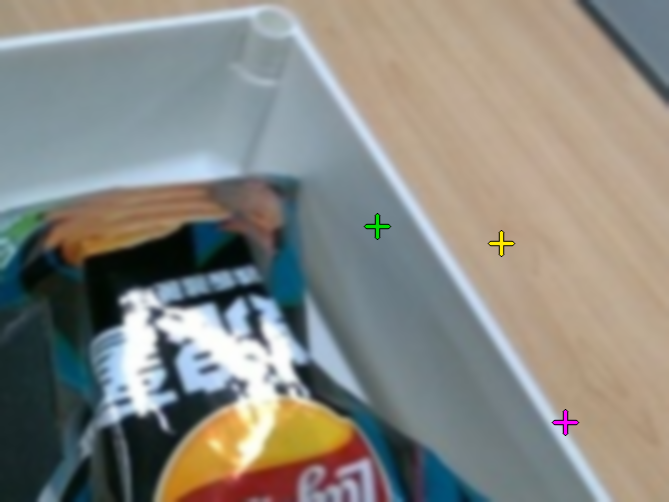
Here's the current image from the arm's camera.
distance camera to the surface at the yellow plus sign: 36.7 cm
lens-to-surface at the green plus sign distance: 27.2 cm
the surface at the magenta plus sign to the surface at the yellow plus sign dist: 9.6 cm
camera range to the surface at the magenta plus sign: 32.0 cm
